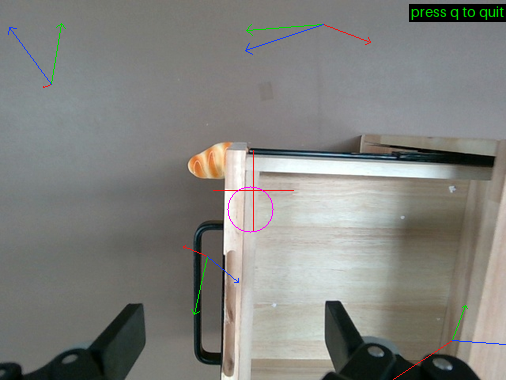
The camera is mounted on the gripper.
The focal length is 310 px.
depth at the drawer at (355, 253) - 15.1 inches.
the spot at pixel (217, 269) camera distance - 23.8 inches.
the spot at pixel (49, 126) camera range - 21.3 inches.
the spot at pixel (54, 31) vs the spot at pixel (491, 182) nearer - The spot at pixel (491, 182).
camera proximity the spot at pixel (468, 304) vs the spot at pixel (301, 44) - The spot at pixel (468, 304).
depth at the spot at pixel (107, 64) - 20.6 inches.
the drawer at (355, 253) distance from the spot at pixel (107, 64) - 19.8 inches.
